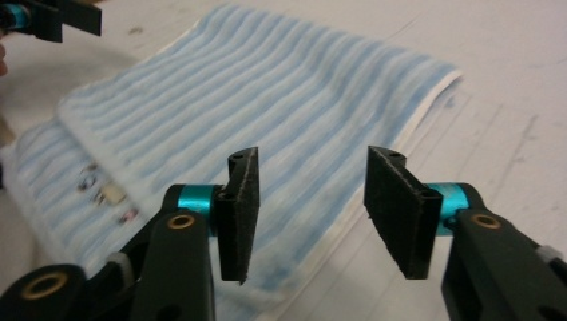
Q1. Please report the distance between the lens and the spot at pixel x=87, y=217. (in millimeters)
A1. approximately 173 millimetres

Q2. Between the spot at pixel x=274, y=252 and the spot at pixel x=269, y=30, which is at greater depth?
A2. the spot at pixel x=269, y=30

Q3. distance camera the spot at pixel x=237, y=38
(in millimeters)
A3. approximately 320 millimetres

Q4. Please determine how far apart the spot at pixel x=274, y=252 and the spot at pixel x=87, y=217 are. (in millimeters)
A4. approximately 117 millimetres

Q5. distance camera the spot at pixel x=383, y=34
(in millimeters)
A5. approximately 289 millimetres

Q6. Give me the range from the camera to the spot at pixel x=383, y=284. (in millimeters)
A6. approximately 129 millimetres

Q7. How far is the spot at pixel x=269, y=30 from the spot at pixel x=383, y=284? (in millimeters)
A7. approximately 276 millimetres

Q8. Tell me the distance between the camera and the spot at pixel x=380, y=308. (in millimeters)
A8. approximately 122 millimetres

